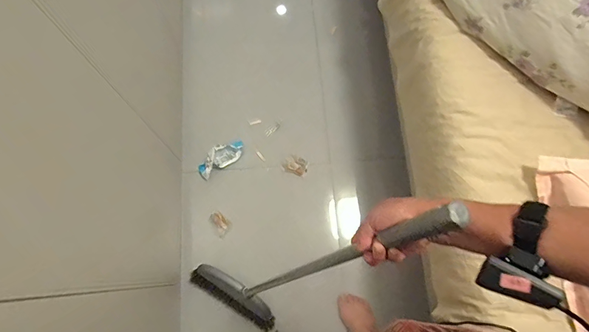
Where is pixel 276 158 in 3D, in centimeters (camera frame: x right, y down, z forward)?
(-6.7, -2.8, 137.8)

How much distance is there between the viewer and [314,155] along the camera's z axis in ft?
4.574

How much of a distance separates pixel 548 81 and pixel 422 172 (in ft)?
1.101

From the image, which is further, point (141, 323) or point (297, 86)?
point (297, 86)

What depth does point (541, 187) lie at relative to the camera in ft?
2.495

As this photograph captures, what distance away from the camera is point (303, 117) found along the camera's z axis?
1393mm

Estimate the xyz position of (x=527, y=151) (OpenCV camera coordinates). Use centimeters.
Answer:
(51.1, -3.3, 81.1)

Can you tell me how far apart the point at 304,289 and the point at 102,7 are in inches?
49.35

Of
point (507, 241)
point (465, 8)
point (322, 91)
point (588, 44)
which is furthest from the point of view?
point (322, 91)

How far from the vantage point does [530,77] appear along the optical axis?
0.848 metres

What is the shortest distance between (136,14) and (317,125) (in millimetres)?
796

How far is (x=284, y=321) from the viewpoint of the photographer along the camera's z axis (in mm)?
1347

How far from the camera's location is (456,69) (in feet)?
2.917

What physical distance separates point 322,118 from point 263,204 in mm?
393

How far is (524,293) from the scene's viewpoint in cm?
35.8

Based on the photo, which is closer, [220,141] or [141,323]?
[141,323]

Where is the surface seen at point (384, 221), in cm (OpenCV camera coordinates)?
(11.4, 7.1, 47.3)

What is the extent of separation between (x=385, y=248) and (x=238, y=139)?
1.003 m

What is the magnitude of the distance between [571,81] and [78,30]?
141.2 centimetres

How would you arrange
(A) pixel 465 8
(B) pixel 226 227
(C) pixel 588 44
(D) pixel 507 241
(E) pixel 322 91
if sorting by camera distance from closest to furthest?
(D) pixel 507 241 < (C) pixel 588 44 < (A) pixel 465 8 < (B) pixel 226 227 < (E) pixel 322 91

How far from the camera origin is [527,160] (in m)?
0.801

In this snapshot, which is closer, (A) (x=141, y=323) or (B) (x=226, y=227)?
(A) (x=141, y=323)

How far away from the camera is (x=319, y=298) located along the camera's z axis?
1411 mm
